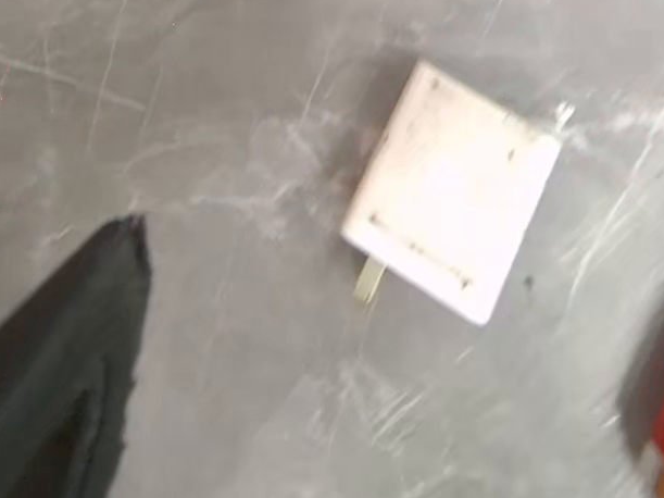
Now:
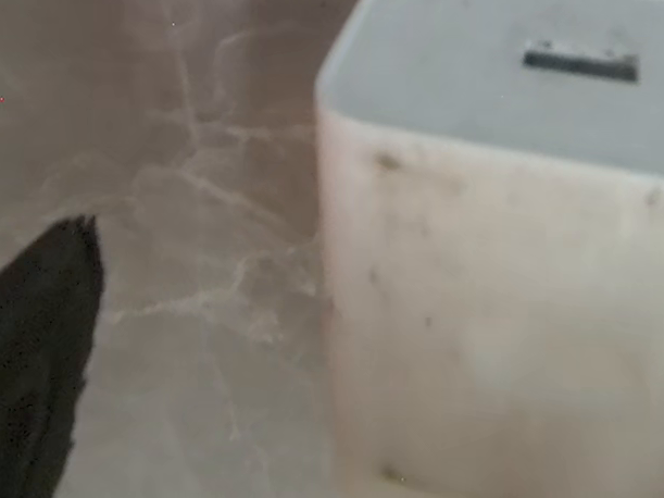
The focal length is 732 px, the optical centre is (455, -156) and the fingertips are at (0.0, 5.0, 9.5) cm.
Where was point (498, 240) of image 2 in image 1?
[456, 121]
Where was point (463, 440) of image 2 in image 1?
[409, 205]
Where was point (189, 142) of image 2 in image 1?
[301, 112]
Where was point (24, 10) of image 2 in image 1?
[267, 26]
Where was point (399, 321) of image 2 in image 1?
[411, 145]
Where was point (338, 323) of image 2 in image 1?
[387, 145]
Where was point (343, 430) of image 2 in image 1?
[363, 195]
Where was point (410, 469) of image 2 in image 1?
[382, 217]
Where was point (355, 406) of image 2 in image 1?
[377, 181]
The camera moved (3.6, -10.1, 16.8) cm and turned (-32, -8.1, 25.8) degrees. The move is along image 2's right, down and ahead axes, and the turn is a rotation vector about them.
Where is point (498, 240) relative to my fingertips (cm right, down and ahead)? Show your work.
In image 1: (456, 121)
Lens distortion: small
With the camera's turn undone = (456, 121) rotated by (32, 8.1, -25.8) degrees = (584, -339)
Shift in y = -339 − 240 = -579 px
Pixels from centre = -339 − (-156) = -183 px
Depth = (focal length × move down − pixels from centre × move ahead) / shift = (732 × (-10.1) − (-183) × 16.8) / (-579) = (-7393.2 − (-3074.4)) / (-579) = -4318.8 / (-579) = 7.5 cm
Right of the camera ≈ 0.4 cm
Down from the camera ≈ 3.8 cm
From the fingertips = (right, down, depth) − fingertips = (0.4, 3.8, 7.5) − (0.0, 5.0, 9.5) = (0.4, -1.2, -2.0) cm
Between the fingers? no
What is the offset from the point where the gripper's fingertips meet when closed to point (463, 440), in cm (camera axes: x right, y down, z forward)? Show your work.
In image 1: (409, 205)
Lens distortion: small
With the camera's turn undone = (409, 205) rotated by (32, 8.1, -25.8) degrees = (572, -253)
Shift in y = -253 − 440 = -693 px
Pixels from centre = -253 − (-156) = -97 px
Depth = (focal length × move down − pixels from centre × move ahead) / shift = (732 × (-10.1) − (-97) × 16.8) / (-693) = (-7393.2 − (-1629.6)) / (-693) = -5763.6 / (-693) = 8.3 cm
Right of the camera ≈ 0.1 cm
Down from the camera ≈ 6.3 cm
From the fingertips = (right, down, depth) − fingertips = (0.1, 6.3, 8.3) − (0.0, 5.0, 9.5) = (0.1, 1.3, -1.2) cm
Between the fingers? yes
